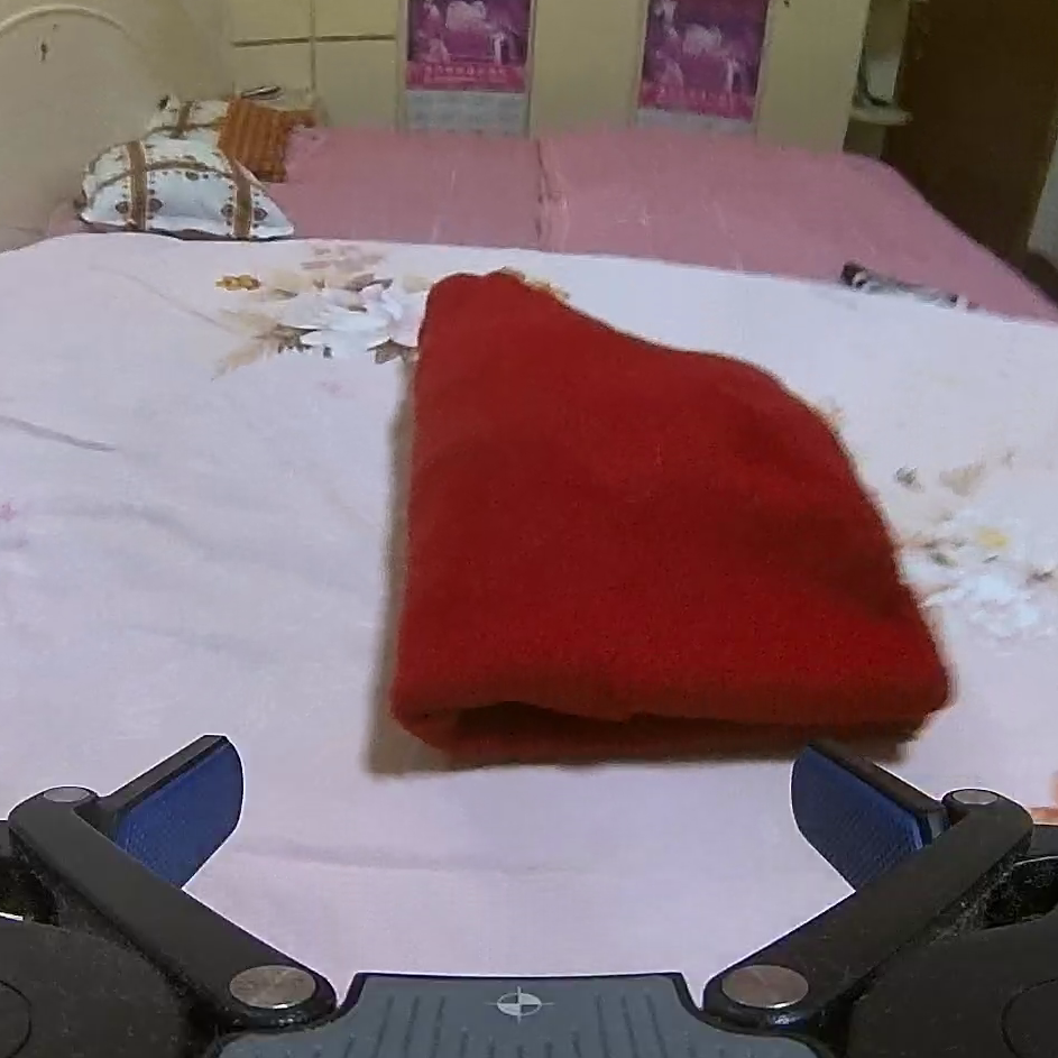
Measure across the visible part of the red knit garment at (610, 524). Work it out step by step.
Real size ≈ 20.6 cm
Endpoints: (406, 510), (892, 545)
Size in the image = √((892 − 406)² + (545 − 510)²) = 487 px
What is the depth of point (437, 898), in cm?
25.2
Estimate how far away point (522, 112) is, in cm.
248.2
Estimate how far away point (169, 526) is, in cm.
37.9
